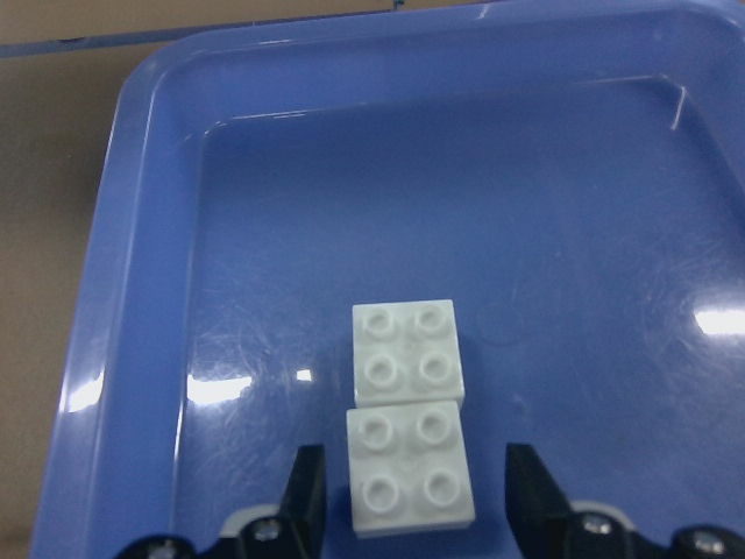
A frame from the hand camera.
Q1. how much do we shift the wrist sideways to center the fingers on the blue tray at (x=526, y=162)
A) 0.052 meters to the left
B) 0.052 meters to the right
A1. B

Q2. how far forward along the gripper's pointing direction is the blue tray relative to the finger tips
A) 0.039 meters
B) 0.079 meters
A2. B

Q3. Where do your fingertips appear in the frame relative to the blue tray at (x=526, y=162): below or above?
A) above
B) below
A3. B

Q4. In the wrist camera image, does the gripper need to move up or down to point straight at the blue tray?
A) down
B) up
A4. B

